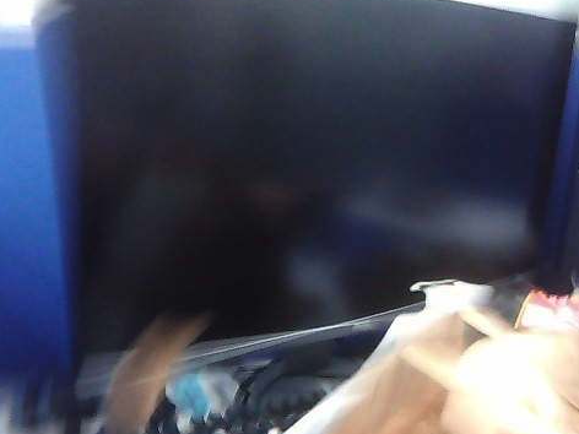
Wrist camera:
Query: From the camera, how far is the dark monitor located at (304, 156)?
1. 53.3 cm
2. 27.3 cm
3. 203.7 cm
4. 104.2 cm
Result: 1. 53.3 cm
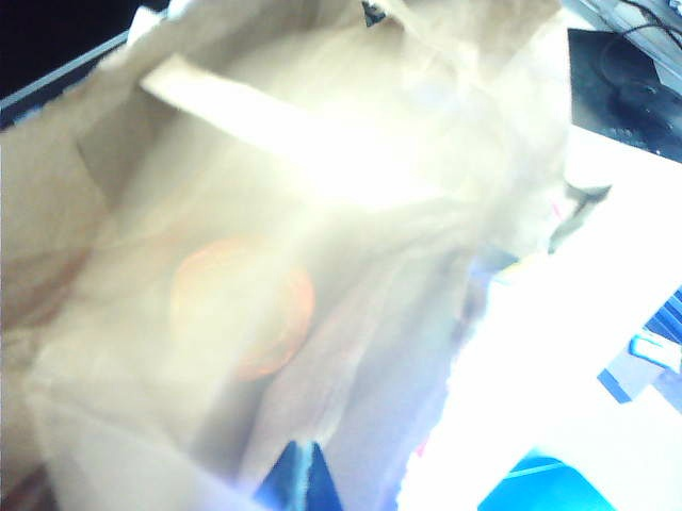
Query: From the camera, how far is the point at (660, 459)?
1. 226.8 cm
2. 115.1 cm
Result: 2. 115.1 cm
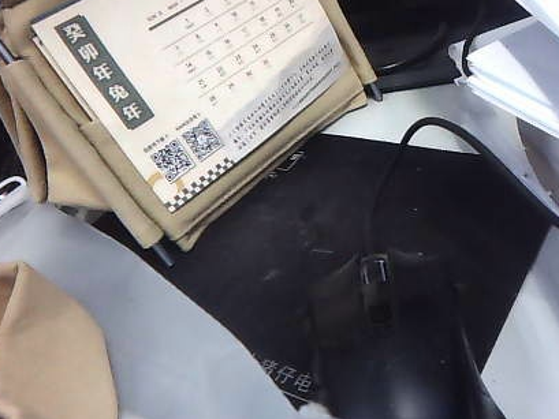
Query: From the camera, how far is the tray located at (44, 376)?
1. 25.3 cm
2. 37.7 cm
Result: 1. 25.3 cm
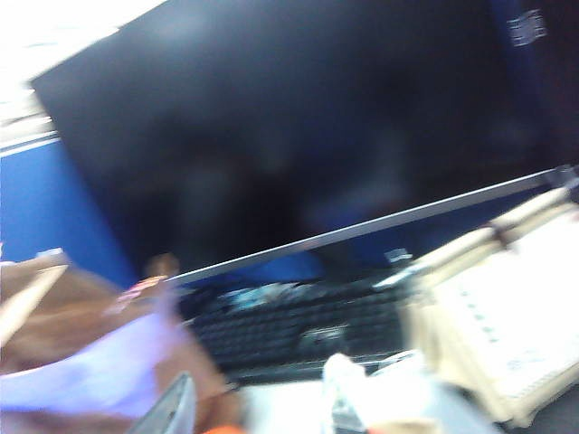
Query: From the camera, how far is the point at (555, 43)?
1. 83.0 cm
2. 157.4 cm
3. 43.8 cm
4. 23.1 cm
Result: 3. 43.8 cm
